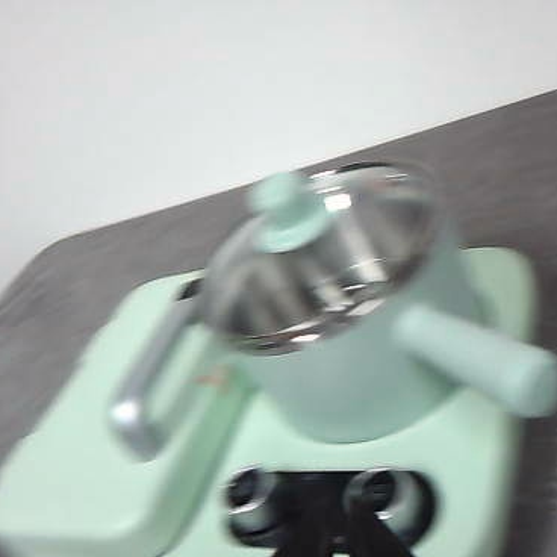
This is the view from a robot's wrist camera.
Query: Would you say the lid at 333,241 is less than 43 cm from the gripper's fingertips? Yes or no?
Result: Yes
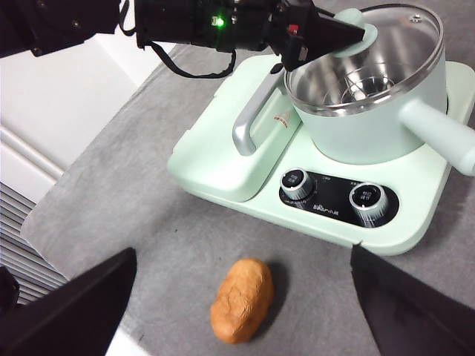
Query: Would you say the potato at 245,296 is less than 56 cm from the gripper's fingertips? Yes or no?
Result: Yes
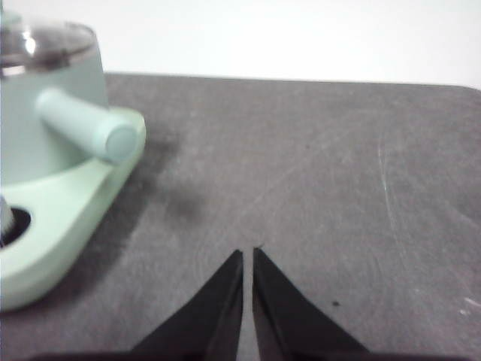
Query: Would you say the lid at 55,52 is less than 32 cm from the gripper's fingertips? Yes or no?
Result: Yes
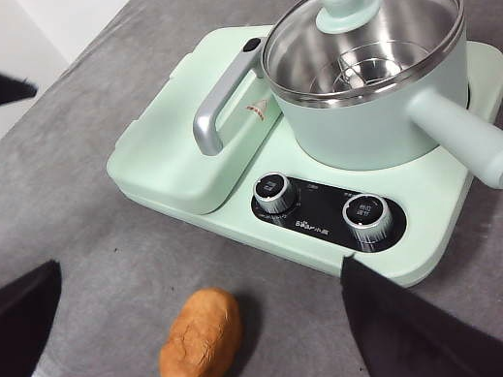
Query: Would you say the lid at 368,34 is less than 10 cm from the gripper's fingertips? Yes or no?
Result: No
